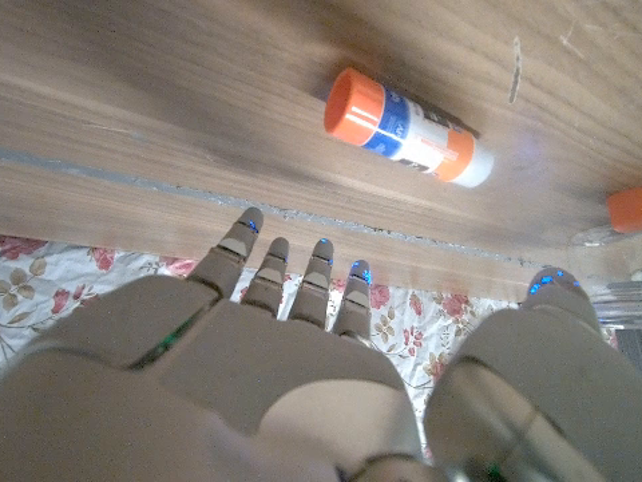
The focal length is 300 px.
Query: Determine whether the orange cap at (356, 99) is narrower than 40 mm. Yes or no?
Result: yes
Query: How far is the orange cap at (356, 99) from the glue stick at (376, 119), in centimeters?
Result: roughly 1.2 cm
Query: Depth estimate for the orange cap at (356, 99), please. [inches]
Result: roughly 4.8 in
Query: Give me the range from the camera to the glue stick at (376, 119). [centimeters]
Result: roughly 12.9 cm
